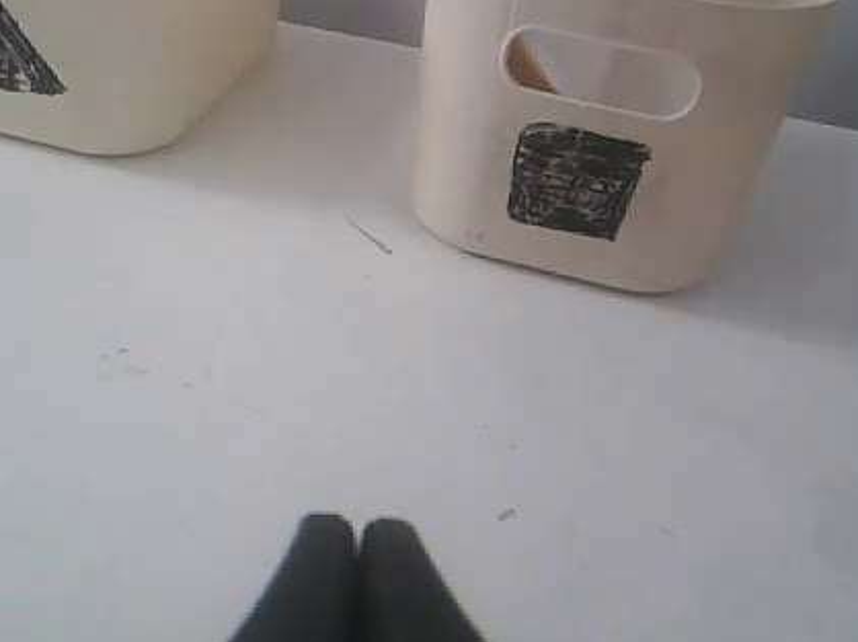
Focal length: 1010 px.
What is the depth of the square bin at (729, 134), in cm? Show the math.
True span ≈ 15.0 cm
Opposite edges: (425, 22), (785, 112)
Apparent span = sqrt((785 - 425)^2 + (112 - 22)^2) = 371 px
Distance = focal length * true span / apparent span = 1010 * 15.0 / 371 = 40.8 cm
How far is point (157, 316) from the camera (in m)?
0.426
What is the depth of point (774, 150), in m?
0.637
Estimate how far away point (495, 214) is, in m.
0.466
